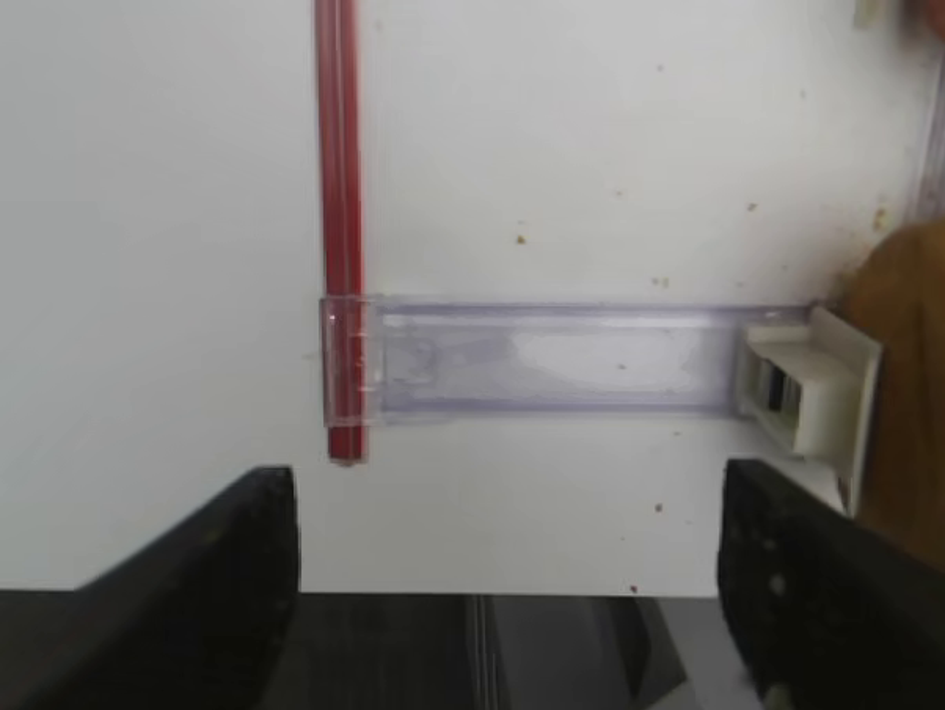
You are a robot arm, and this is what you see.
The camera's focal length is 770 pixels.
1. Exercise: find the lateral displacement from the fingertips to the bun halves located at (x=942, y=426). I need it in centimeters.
8.8cm to the right or so.
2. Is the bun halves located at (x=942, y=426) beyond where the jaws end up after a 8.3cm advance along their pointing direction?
nope
